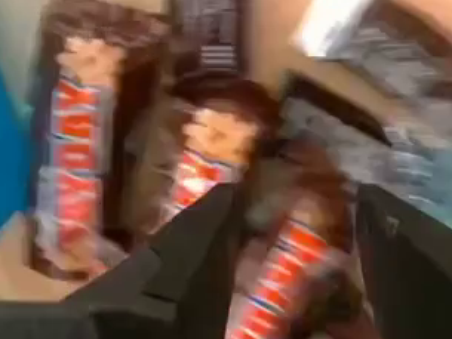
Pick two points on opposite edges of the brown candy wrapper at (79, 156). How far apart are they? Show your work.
True span ~ 9.6 cm
Edges: (57, 278), (108, 4)
Span in the image = sqrt((108 - 57)**2 + (278 - 4)**2) = 279 px
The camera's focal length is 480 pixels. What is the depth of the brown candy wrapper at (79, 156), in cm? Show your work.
Distance from the camera = focal length * true span / span in the image = 480 * 9.6 / 279 = 16.5 cm
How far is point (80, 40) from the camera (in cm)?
15.2
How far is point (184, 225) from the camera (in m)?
0.08
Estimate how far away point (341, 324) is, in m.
0.17
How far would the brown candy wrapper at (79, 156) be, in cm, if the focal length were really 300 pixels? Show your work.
Distance from the camera = focal length * true span / span in the image = 300 * 9.6 / 279 = 10.3 cm
